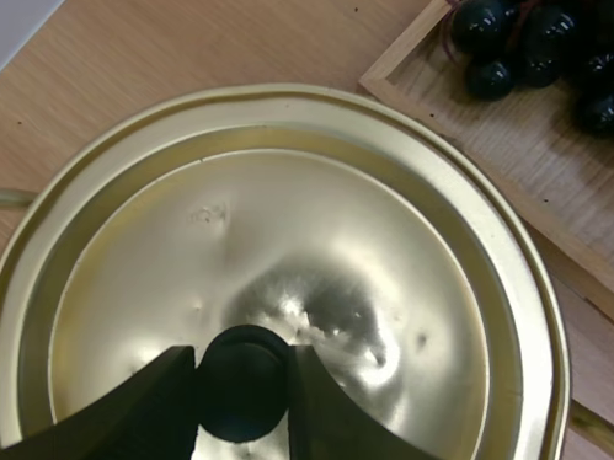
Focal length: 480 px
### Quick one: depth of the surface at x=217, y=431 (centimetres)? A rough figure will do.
12 cm

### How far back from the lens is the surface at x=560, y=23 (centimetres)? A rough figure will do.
17 cm

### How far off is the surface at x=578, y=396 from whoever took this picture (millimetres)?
199 mm

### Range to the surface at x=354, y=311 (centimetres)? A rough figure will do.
14 cm

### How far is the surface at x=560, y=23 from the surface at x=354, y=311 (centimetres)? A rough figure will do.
12 cm

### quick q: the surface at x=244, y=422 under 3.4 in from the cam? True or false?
false

